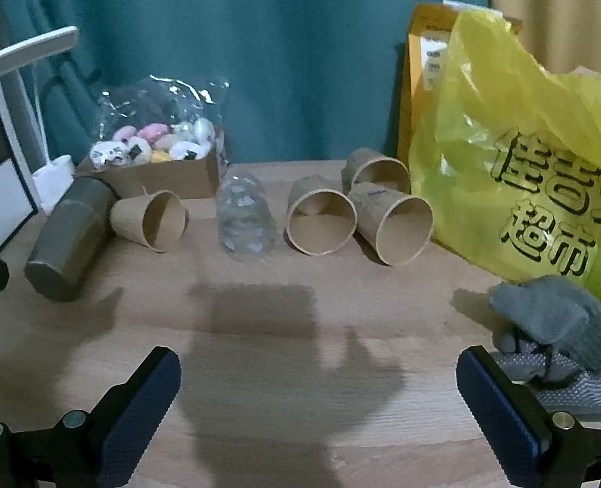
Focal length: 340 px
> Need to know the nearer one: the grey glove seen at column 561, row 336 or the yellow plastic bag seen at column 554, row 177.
the grey glove
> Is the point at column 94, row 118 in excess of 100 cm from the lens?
nope
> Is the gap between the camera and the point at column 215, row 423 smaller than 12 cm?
nope
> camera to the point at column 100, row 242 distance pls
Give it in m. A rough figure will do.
0.38 m
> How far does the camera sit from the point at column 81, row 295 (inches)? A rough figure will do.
13 in
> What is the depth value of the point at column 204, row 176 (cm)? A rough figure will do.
46 cm
